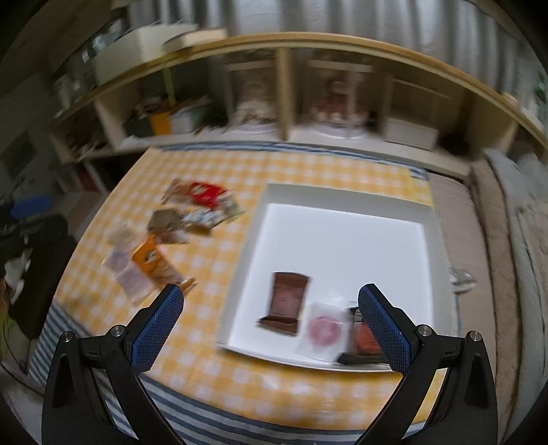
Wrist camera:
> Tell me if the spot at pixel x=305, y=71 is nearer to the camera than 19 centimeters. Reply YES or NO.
NO
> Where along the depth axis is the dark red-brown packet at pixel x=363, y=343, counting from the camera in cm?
Approx. 21.0 centimeters
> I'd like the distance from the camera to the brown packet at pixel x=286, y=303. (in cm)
Approx. 27.2 centimeters
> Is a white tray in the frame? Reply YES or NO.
YES
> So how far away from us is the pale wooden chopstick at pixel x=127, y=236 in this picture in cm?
Pale wooden chopstick not found
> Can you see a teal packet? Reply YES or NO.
NO
